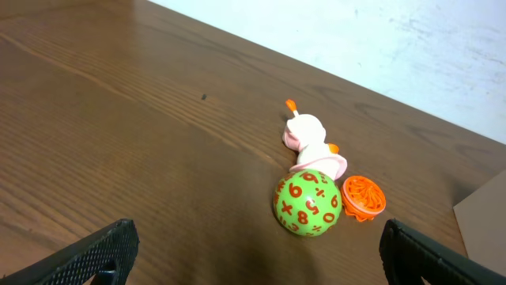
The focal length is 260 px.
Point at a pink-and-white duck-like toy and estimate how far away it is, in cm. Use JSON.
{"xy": [304, 133], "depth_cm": 32.8}
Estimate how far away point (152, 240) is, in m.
0.226
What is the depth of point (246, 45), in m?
0.585
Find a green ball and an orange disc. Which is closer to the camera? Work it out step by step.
Green ball: at (306, 191), depth ≈ 22.9 cm
Orange disc: at (364, 200), depth ≈ 29.1 cm
Compare the depths: 22.9 < 29.1
Closer to the camera: green ball
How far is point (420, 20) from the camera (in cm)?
47.8
